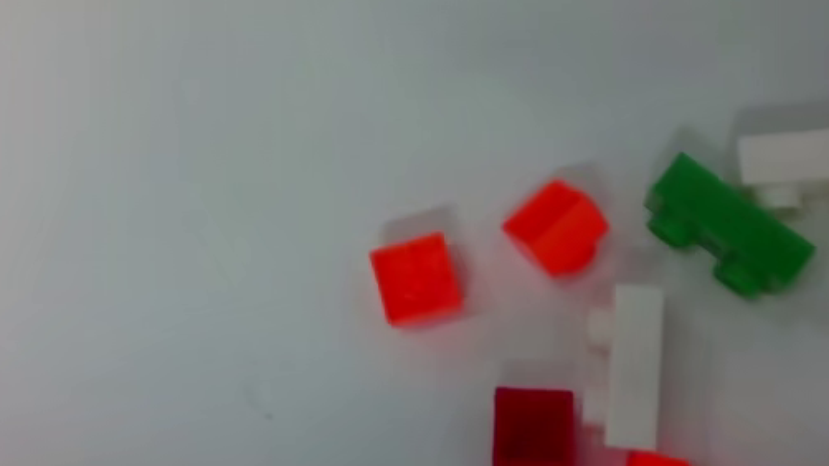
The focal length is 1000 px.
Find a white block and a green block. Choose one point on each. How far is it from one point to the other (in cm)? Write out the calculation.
White block: at (626, 329), depth ≈ 19.4 cm
Green block: at (696, 212), depth ≈ 19.6 cm
Offset across the image ≈ 2.7 cm
Depth offset = 19.6 − 19.4 = 0.2 cm
Distance = √(offset across the image² + depth offset²) = √(2.7² + 0.2²) = 2.7 cm
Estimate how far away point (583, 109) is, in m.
0.21
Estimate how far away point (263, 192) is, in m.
0.22
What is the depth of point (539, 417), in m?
0.20
